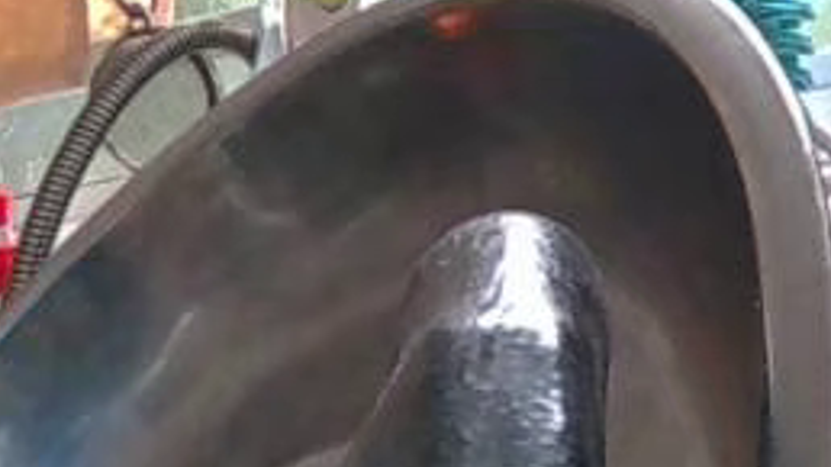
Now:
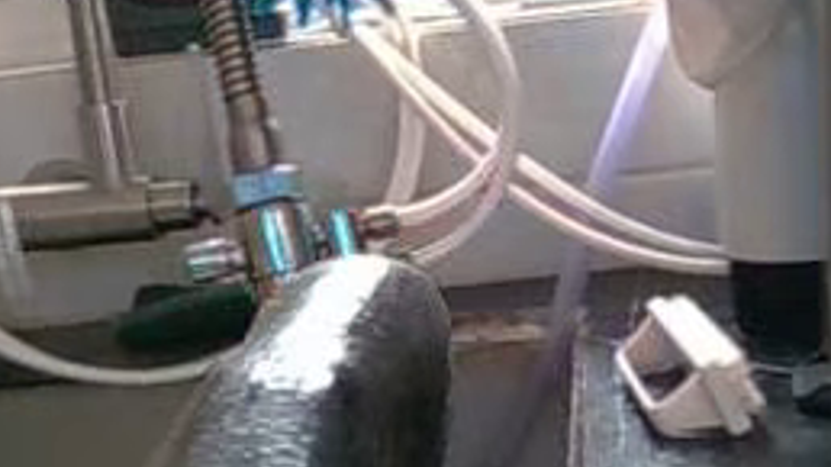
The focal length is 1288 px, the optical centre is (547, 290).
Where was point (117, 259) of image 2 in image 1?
hidden
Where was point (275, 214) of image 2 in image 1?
hidden
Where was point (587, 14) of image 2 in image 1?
out of view
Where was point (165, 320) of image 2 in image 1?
out of view
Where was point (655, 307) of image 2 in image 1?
out of view
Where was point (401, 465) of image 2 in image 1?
on the gripper
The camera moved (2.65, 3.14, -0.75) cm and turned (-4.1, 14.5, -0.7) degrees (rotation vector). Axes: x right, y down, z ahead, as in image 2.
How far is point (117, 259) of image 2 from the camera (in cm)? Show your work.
Same point in image 1: hidden, so can't triangulate
Depth by eye ≈ 58.8 cm
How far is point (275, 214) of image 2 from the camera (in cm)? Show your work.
Same point in image 1: hidden, so can't triangulate
Depth by eye ≈ 40.4 cm
